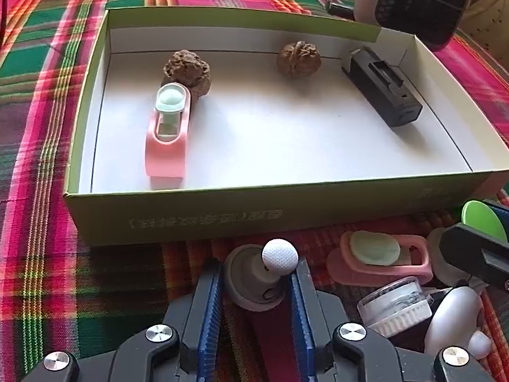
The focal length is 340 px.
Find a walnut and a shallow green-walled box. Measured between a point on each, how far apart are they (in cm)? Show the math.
Walnut: pixel (297, 60), depth: about 20.4 cm
Shallow green-walled box: pixel (281, 155), depth: about 17.6 cm
Gap in the image plane: about 6.4 cm
Depth gap = 20.4 - 17.6 = 2.8 cm
Straight-line distance = sqrt(gap in the image plane^2 + depth gap^2) = sqrt(6.4^2 + 2.8^2) = 7.0 cm
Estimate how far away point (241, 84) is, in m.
0.206
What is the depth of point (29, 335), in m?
0.099
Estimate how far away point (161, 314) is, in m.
0.117
